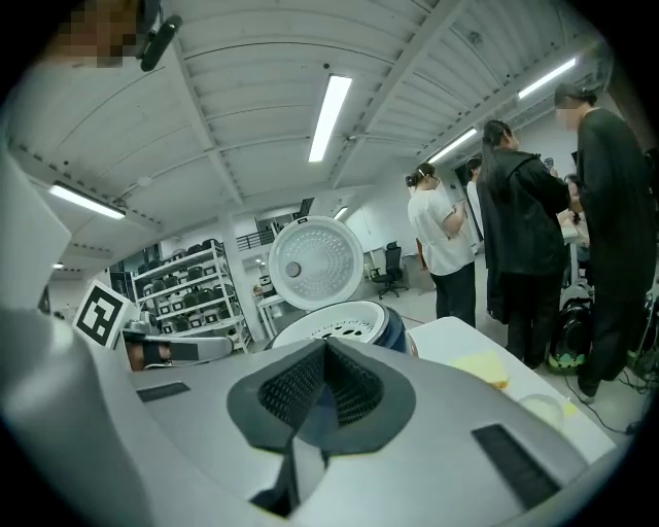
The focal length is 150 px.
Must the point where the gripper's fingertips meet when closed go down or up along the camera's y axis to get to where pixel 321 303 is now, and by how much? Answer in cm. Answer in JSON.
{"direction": "down", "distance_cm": 6.5}

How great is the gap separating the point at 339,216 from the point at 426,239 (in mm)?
4345

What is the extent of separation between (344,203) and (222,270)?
385.8cm

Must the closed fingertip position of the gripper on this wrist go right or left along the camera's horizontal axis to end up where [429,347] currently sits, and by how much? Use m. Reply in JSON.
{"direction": "right", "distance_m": 0.323}

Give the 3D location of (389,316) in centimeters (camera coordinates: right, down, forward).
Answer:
(11.6, 10.3, 26.3)

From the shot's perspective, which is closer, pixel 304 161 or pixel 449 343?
pixel 449 343

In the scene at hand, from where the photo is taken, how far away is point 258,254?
16.088 ft

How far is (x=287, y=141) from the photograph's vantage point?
1.853 meters

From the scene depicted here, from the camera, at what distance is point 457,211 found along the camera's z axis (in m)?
0.829

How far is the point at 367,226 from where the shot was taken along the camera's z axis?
14.523 ft

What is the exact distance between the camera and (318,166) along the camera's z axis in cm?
268.3

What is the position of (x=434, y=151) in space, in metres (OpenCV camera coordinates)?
(2.259, -2.280, 2.474)

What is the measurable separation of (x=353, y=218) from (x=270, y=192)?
2.763 meters

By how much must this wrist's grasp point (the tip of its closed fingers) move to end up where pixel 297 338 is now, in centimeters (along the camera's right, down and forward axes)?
(-6.0, 12.7, 22.9)

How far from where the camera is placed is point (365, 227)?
4.511 metres

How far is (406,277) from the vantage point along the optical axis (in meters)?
3.026

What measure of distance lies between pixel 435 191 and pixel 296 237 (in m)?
1.046

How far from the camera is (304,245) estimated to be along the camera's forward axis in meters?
0.441

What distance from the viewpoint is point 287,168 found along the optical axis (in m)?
2.480

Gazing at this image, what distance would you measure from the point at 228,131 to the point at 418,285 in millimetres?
3891

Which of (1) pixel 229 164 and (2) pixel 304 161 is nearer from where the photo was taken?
(1) pixel 229 164

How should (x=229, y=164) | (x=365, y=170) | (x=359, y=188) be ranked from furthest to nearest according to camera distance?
1. (x=359, y=188)
2. (x=365, y=170)
3. (x=229, y=164)

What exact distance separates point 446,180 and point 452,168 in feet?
2.211

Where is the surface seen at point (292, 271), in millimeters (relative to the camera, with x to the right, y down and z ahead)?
(-93, 30, 428)

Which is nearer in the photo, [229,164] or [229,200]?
[229,164]

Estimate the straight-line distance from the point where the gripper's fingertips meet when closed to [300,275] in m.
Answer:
0.336

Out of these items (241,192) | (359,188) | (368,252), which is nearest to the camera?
(241,192)
